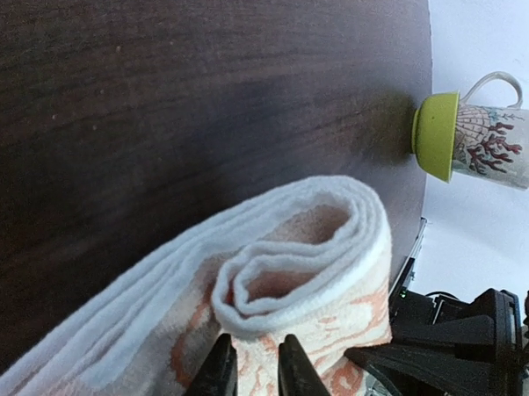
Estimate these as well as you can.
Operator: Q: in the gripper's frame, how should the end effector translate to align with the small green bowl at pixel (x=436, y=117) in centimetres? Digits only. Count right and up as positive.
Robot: [+18.9, +5.1]
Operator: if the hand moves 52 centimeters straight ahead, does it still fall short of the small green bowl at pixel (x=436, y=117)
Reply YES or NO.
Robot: NO
